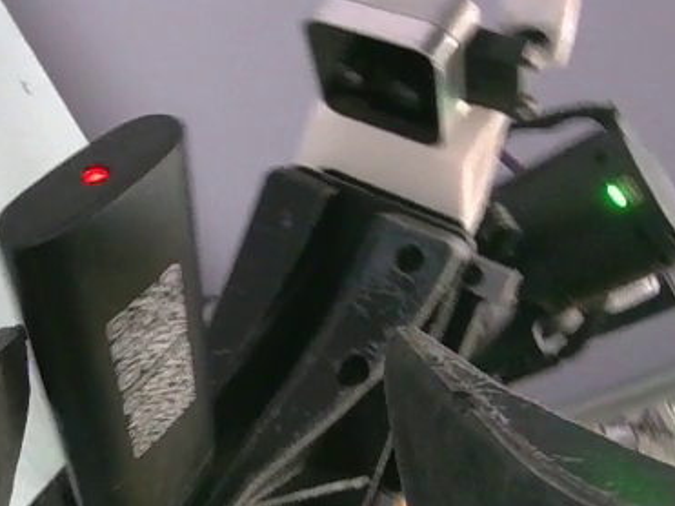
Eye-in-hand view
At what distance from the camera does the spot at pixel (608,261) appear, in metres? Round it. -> 0.27 metres, roughly.
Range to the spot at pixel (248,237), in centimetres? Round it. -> The depth is 22 centimetres.
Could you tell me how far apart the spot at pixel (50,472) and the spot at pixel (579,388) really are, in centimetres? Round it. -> approx 59 centimetres
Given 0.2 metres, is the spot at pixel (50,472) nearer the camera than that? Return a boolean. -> false
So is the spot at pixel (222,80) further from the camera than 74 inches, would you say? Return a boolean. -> false
